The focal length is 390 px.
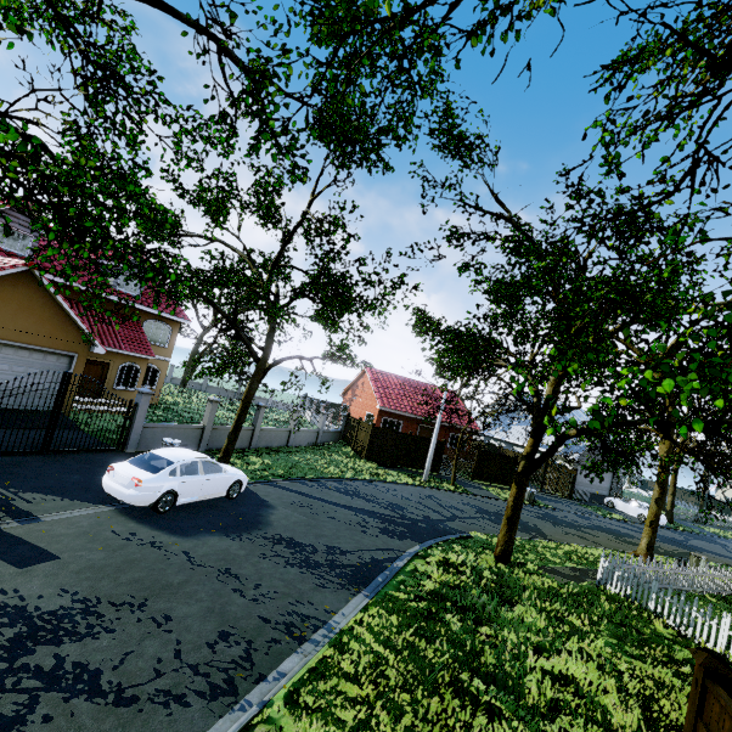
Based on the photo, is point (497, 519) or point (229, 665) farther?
point (497, 519)

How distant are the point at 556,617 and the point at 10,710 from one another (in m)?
11.1

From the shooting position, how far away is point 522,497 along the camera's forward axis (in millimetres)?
12962

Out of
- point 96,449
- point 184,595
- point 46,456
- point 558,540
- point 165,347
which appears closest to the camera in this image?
point 184,595

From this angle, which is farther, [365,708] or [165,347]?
[165,347]

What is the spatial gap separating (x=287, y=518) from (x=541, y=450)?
33745 millimetres

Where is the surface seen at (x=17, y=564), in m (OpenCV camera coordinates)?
(-6.32, 3.62, 7.00)

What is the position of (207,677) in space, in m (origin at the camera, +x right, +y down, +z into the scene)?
(-2.30, 4.53, 5.57)

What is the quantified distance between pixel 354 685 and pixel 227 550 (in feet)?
15.4

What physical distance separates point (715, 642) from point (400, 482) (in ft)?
47.6

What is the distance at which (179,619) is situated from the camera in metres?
6.63

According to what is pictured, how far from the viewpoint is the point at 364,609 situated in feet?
27.7

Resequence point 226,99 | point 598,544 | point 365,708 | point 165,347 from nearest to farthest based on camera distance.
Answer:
point 365,708, point 226,99, point 598,544, point 165,347

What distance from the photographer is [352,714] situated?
18.0 ft

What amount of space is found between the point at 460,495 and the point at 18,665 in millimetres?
21738

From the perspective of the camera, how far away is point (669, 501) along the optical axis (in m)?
34.3

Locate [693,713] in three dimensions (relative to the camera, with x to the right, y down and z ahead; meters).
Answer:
(3.34, 3.55, 3.95)

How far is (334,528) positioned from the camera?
12819 mm

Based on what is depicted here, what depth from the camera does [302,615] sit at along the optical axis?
763cm

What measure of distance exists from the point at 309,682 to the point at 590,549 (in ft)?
57.1

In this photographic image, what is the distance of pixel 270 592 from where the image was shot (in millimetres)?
8135

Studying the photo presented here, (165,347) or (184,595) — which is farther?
(165,347)

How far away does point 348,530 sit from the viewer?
12913 millimetres
